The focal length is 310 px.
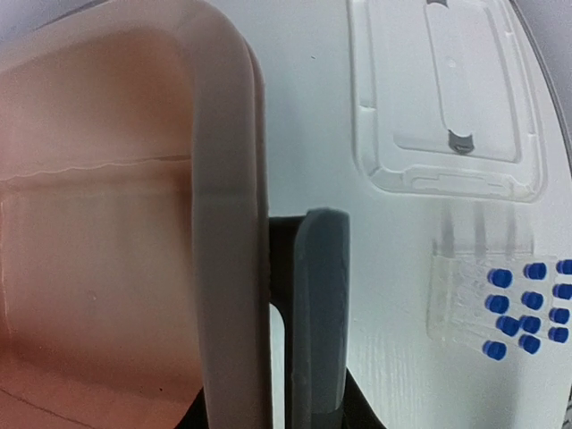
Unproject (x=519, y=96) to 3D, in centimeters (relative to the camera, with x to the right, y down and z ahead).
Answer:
(26.7, -13.1, 25.1)

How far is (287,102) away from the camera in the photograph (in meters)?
0.27

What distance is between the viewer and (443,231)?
0.834 ft

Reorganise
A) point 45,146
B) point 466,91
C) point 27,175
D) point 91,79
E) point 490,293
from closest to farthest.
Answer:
point 91,79 < point 45,146 < point 490,293 < point 27,175 < point 466,91

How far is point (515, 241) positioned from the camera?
0.819ft

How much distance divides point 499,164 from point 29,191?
0.45 meters

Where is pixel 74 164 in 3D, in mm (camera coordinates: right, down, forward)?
(-154, -38, 195)

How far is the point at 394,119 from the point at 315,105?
7.4cm

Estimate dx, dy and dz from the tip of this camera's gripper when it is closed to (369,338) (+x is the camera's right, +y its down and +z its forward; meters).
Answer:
(0.081, 0.058, 0.158)

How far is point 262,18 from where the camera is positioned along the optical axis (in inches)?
10.88

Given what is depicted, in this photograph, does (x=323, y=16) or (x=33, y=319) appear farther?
(x=323, y=16)

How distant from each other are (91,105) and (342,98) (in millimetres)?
217

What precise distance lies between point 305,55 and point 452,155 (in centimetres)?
17.0

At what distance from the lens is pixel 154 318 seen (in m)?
0.21

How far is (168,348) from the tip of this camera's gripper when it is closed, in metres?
0.15

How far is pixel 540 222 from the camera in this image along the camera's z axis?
249 millimetres

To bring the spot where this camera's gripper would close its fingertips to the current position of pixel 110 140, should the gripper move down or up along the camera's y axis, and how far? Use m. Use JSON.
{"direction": "up", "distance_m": 0.096}

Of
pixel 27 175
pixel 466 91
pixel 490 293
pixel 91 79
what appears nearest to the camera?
pixel 91 79

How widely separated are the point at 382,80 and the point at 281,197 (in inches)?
5.81

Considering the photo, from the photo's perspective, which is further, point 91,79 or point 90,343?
point 90,343

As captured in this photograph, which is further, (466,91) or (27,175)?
(466,91)

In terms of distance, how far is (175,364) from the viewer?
0.677ft

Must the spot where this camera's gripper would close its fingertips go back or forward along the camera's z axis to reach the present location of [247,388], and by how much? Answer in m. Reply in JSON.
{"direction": "back", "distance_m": 0.031}

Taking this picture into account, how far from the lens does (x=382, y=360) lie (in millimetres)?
249

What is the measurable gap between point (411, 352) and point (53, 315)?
0.33m

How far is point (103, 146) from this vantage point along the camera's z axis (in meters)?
0.17

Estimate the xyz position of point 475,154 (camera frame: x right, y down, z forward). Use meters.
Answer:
(0.191, -0.059, 0.254)
